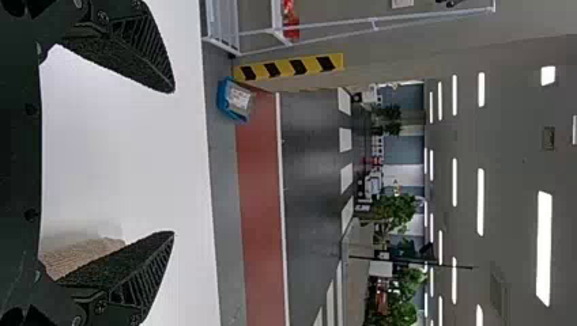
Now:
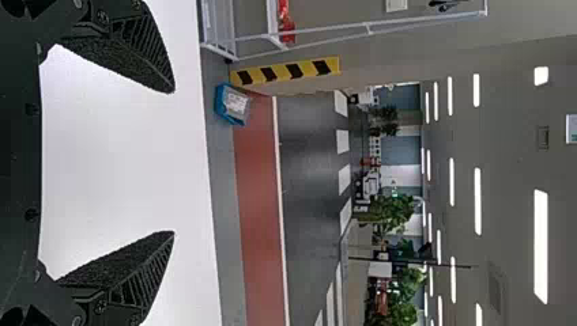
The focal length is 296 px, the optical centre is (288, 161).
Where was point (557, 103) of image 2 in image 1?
[563, 104]
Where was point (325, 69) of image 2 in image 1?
[329, 66]
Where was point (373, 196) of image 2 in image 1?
[375, 195]
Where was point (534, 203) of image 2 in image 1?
[537, 204]
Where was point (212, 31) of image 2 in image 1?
[216, 26]
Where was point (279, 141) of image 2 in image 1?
[282, 139]
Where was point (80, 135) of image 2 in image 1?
[74, 118]
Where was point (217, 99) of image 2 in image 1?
[219, 94]
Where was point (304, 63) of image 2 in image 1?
[307, 59]
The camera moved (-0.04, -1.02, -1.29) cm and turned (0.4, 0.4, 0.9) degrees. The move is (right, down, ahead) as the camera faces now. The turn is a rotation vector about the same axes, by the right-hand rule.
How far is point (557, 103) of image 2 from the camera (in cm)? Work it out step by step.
Same point in image 1: (563, 104)
Lens distortion: small
Corrected for the turn = (563, 104) rotated by (-0.4, -0.4, -0.9) degrees = (558, 102)
Parallax in x = 558 - 557 = 1 px, too small to triangulate
Depth by eye ≈ 287.8 cm
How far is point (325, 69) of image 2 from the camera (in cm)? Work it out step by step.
Same point in image 1: (329, 66)
Lens distortion: small
Corrected for the turn = (329, 66) rotated by (-0.4, -0.4, -0.9) degrees = (325, 68)
Parallax in y = 68 - 69 = -1 px, too small to triangulate
Depth by eye ≈ 194.9 cm
